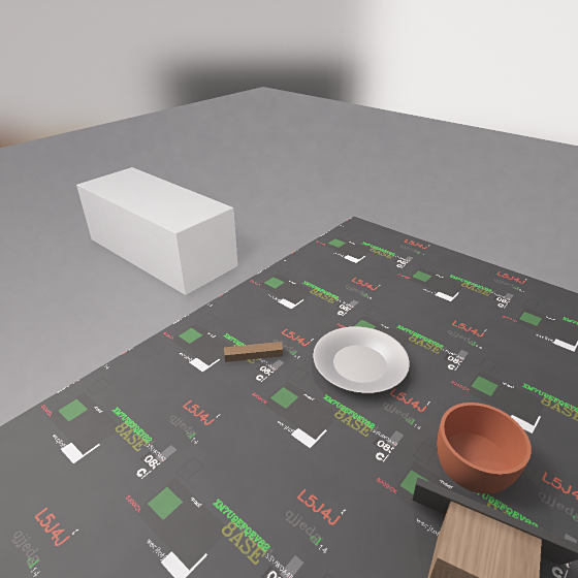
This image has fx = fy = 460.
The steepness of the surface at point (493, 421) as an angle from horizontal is 86 degrees.
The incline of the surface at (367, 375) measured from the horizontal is 0 degrees.
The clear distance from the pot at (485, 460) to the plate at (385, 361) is 0.097 m.
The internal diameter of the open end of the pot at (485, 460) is 0.103 m.
